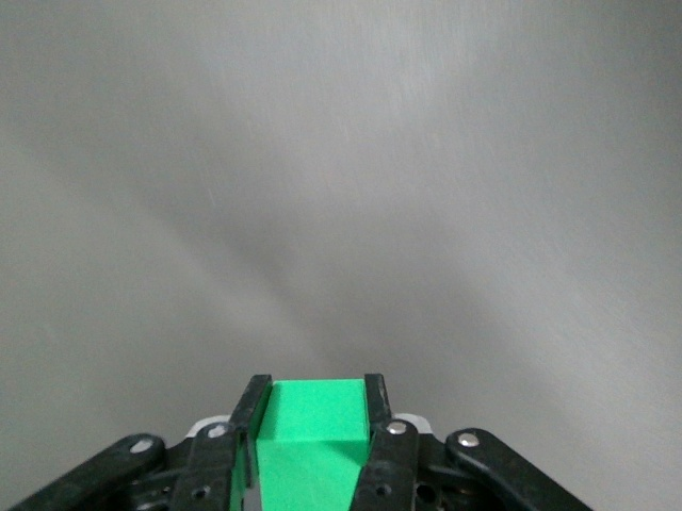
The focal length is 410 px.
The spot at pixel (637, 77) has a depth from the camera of 8.1 inches.
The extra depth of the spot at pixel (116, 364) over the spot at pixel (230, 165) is 1.8 inches.
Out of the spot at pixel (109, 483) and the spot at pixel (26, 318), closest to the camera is the spot at pixel (109, 483).
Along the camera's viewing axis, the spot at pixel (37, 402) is 12.0 inches out.
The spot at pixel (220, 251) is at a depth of 10.2 inches.
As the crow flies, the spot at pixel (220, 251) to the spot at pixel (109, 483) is 6.9 inches.
